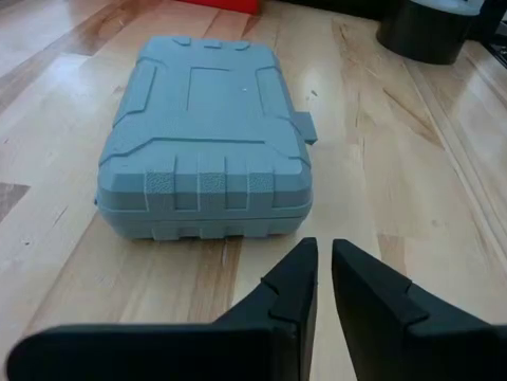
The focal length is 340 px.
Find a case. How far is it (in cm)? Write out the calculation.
Position in the image: (204, 178)
Opposite edges: (110, 134), (305, 148)
Size in the image = √((305 - 110)² + (148 - 134)²) = 196 px
True size ≈ 11.3 cm
Distance = focal length × true size / size in the image = 340 × 11.3 / 196 = 19.6 cm
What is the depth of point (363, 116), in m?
0.36
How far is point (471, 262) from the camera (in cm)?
23.9
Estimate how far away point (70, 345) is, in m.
0.03
